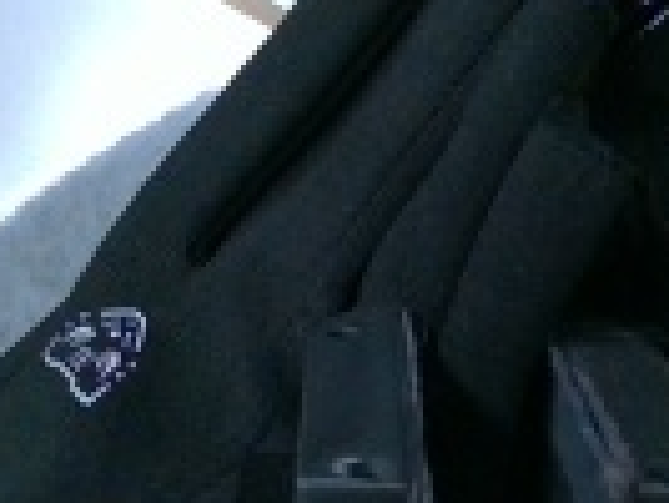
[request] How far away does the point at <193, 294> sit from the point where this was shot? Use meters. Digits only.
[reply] 0.117
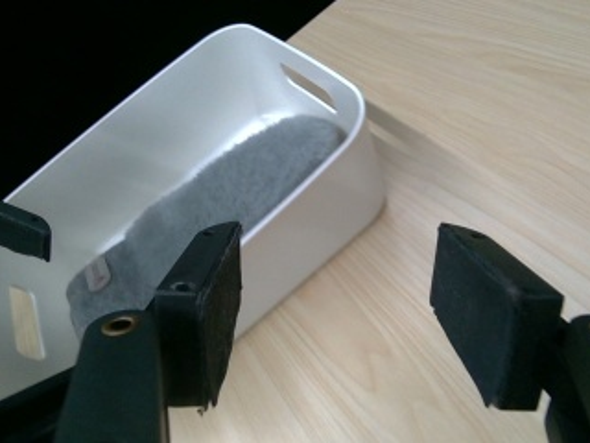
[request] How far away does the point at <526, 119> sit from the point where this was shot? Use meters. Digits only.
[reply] 0.294
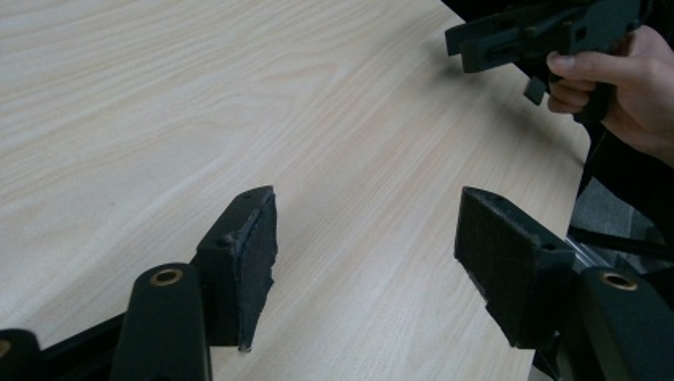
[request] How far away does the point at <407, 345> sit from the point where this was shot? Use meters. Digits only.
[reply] 0.192
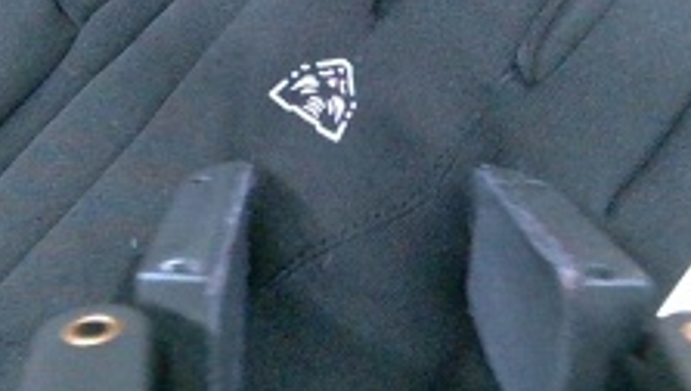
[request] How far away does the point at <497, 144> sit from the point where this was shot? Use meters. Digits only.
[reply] 0.096
